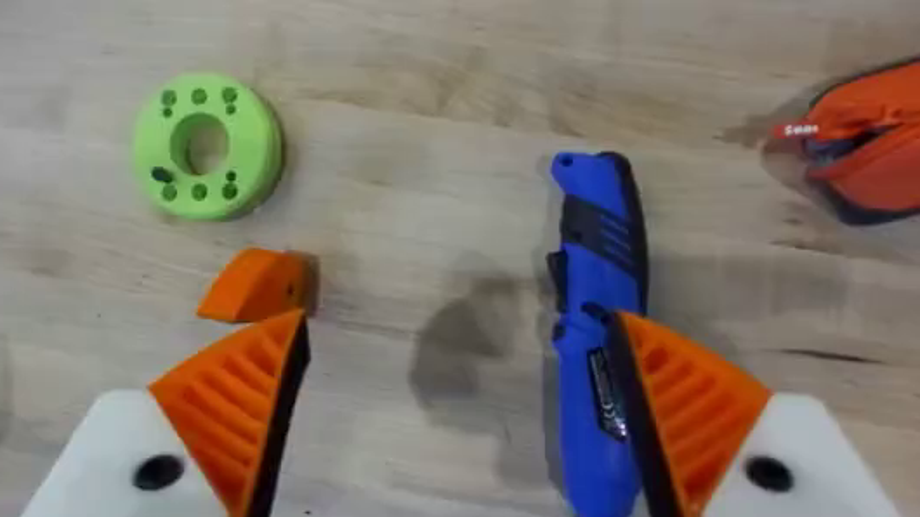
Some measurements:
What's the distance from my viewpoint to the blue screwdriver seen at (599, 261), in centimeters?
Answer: 33.9 centimeters
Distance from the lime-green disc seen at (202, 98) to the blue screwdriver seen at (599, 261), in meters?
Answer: 0.255 meters
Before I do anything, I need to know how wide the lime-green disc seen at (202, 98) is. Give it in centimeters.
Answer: 8.9 centimeters
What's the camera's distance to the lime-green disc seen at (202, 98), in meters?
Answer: 0.383 meters
